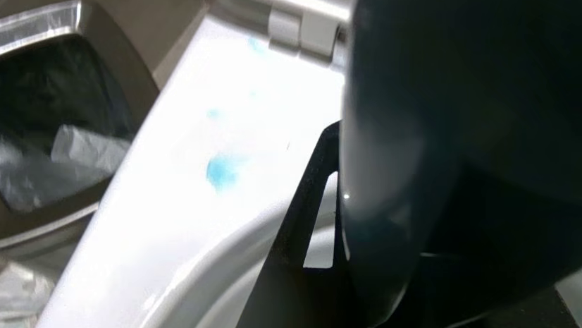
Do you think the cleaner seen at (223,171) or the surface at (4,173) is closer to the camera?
cleaner seen at (223,171)
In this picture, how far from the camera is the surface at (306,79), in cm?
27
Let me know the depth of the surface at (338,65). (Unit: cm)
27
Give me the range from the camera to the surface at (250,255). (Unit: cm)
25
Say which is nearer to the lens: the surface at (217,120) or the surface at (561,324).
surface at (561,324)
